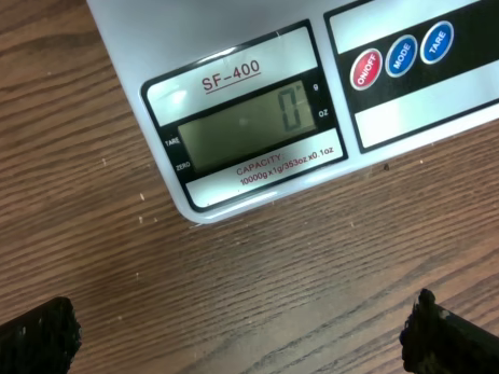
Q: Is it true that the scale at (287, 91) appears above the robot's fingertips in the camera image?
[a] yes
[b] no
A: a
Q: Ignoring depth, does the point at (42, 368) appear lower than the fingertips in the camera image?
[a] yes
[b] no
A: a
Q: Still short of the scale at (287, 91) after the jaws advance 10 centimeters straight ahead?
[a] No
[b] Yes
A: a
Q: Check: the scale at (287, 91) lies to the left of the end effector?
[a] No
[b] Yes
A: a
